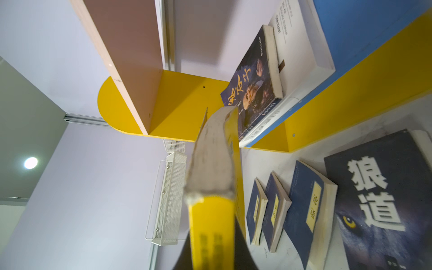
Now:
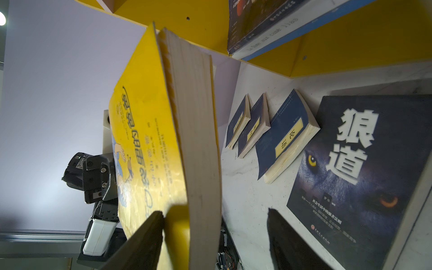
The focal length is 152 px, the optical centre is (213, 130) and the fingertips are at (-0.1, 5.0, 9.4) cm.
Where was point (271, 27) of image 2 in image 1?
[263, 119]
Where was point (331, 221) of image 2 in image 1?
out of view
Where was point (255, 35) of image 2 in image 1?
[253, 126]
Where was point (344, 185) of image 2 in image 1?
[396, 237]
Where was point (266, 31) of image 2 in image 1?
[261, 122]
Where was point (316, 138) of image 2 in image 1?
[339, 196]
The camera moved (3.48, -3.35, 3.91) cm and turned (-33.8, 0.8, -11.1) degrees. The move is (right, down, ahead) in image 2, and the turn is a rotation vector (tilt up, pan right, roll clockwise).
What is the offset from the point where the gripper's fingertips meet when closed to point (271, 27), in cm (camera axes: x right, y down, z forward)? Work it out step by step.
In image 1: (263, 119)
Lens distortion: small
Without the rotation = (263, 119) rotated by (33.8, -0.8, 11.1) degrees = (284, 26)
Parallax in x = 284 - 271 = 13 px
Pixels from centre = 284 - 213 = 71 px
Depth = (focal length * move right - pixels from centre * move ahead) / parallax = (152 * 3.48 - 71 * 3.91) / 13 = (528.96 - 277.61) / 13 = 251.35 / 13 = 19.3 cm
Right of the camera ≈ 7.4 cm
Down from the camera ≈ -12.4 cm
From the fingertips = (right, down, depth) - fingertips = (7.4, -12.4, 19.3) - (-0.1, 5.0, 9.4) = (7.5, -17.4, 9.9) cm
Between the fingers? no
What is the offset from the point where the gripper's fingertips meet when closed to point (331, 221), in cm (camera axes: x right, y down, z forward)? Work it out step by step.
In image 1: out of view, so can't triangulate
Estimated depth ≈ 22.1 cm
Right of the camera ≈ 17.3 cm
Down from the camera ≈ 12.4 cm
From the fingertips = (right, down, depth) - fingertips = (17.3, 12.4, 22.1) - (-0.1, 5.0, 9.4) = (17.4, 7.4, 12.7) cm
Between the fingers? no
